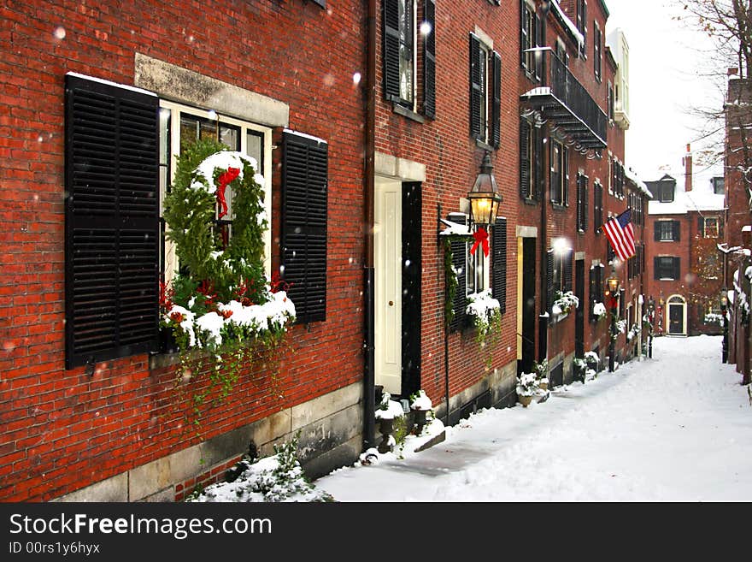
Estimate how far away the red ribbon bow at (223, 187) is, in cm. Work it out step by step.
Edge pixels: (231, 166), (218, 218)
True size ≈ 38.7 cm
Apparent size = sqrt((231 - 218)^2 + (218 - 166)^2) = 54 px
Focal length ≈ 760 px
Depth = focal length * true size / apparent size = 760 * 38.7 / 54 = 544.7 cm
